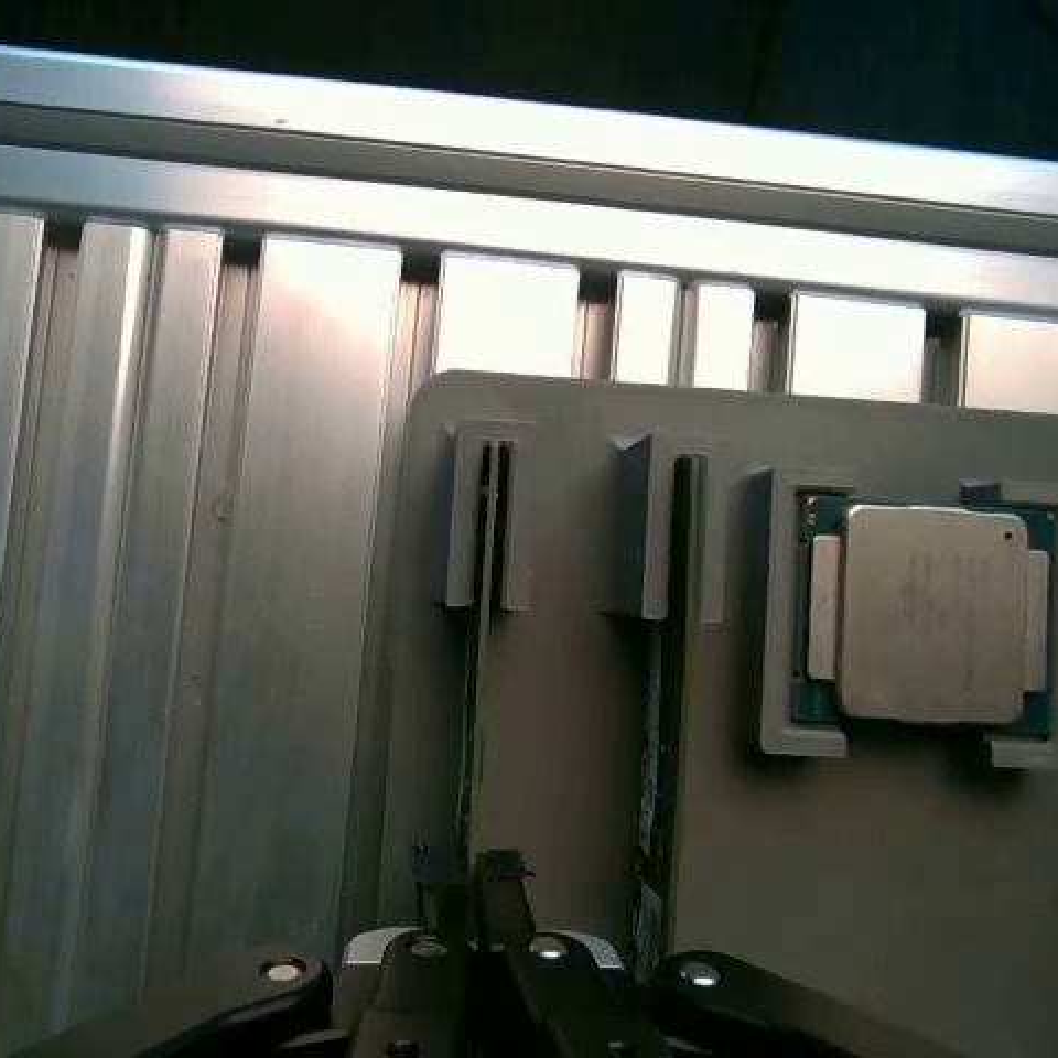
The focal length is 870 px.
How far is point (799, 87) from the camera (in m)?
1.10
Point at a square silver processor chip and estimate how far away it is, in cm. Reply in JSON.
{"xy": [931, 574], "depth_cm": 17.0}
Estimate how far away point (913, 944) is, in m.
0.18
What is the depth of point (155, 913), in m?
0.18
